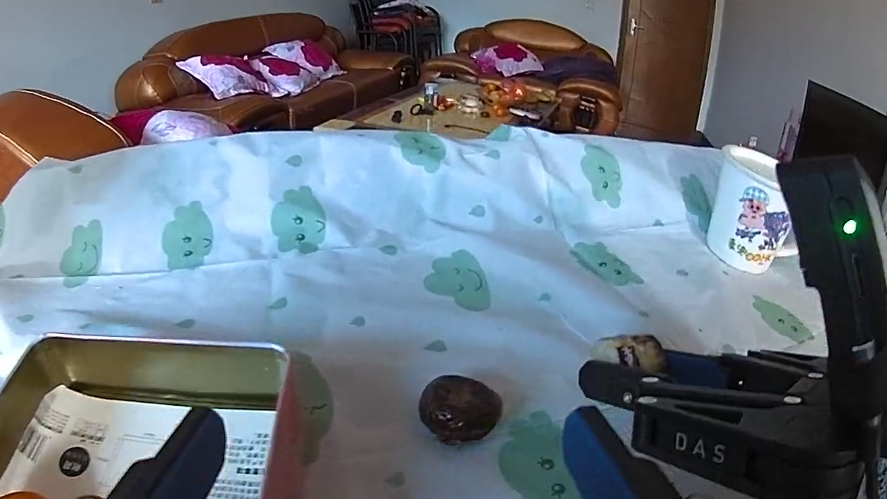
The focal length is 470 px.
- Any idea how wide the dark brown fruit is in millimeters? Just the number.
= 37
